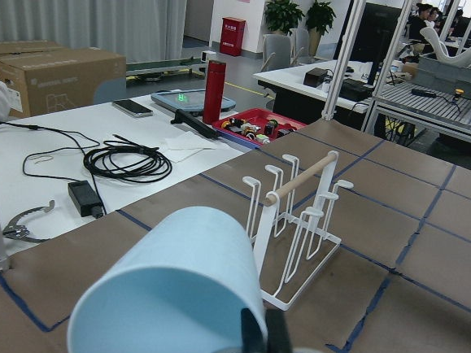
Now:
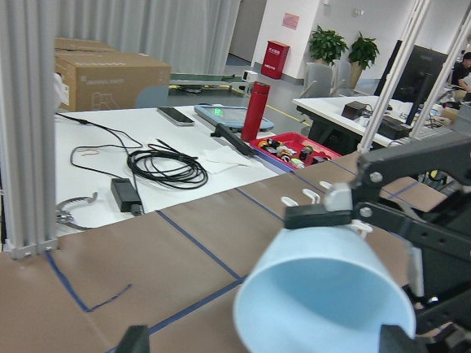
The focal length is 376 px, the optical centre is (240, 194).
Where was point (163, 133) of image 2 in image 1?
[121, 127]
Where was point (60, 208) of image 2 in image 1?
[14, 223]
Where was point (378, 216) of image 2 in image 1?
moved
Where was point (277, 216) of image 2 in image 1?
[245, 196]
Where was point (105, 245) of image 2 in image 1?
[62, 255]
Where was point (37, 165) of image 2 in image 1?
out of view
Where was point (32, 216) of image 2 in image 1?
out of view
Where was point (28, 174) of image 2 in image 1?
out of view
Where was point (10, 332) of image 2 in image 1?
out of view
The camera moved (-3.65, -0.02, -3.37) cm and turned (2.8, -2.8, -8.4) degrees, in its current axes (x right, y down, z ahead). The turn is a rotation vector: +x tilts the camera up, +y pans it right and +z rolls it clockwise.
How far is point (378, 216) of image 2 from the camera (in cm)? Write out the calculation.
Match in image 1: it moved, so can't triangulate
Depth by eye ~ 21.4 cm
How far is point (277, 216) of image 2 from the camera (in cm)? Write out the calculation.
Match in image 1: (245, 196)
Lens distortion: small
With the camera's turn undone = (245, 196) rotated by (-2.8, 2.8, 8.4) degrees = (262, 216)
Shift in x = 262 - 277 = -15 px
Pixels from centre = 262 - 240 = 22 px
Depth = (focal length * move right - pixels from centre * move ahead) / shift = (376 * (-3.65) - 22 * (-3.37)) / (-15) = (-1372.4 - (-74.14)) / (-15) = -1298.26 / (-15) = 86.6 cm
